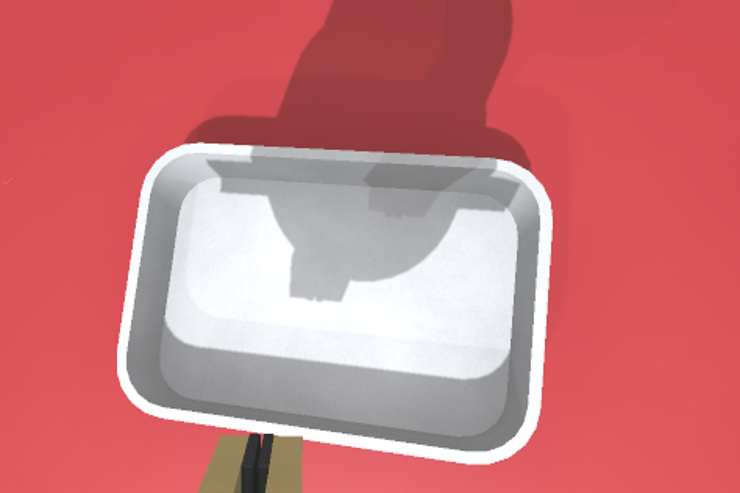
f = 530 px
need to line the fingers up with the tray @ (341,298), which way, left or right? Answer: right
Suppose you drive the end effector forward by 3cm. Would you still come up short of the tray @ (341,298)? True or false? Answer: true
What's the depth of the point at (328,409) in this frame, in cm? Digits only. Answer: 18.2
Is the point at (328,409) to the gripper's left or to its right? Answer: right
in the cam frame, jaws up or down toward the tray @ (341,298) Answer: up
